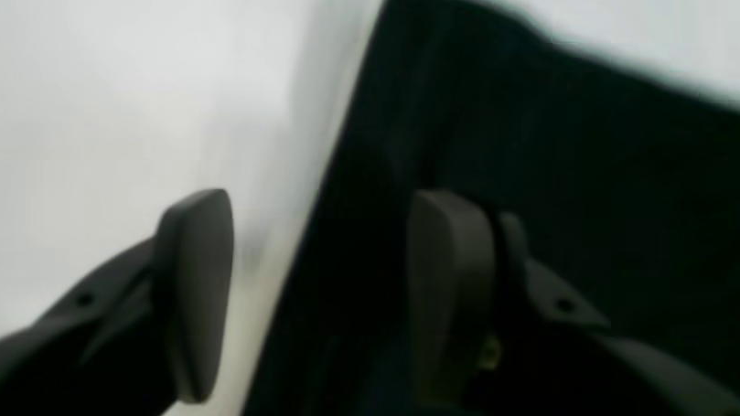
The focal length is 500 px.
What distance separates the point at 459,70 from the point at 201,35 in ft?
0.255

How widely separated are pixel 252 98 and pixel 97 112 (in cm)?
4.6

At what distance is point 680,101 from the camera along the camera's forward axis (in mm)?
156

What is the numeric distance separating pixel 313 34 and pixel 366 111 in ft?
0.095

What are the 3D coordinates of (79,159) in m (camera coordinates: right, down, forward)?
(-0.084, -0.014, 0.139)

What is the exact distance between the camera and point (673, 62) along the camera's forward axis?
157mm

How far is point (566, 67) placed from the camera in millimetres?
157

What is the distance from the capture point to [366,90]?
0.150m

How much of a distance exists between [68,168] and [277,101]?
0.063 metres

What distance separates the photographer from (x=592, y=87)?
157 millimetres

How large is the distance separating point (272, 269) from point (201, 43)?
71mm

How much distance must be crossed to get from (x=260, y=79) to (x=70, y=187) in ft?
0.207

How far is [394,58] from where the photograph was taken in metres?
0.153

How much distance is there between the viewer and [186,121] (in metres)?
0.144

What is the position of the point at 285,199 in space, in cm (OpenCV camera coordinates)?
(-2.4, -0.2, 14.1)

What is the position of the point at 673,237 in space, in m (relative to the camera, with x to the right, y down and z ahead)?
(0.090, 0.009, 0.155)

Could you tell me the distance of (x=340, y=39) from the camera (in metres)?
0.154

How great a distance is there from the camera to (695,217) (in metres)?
0.156
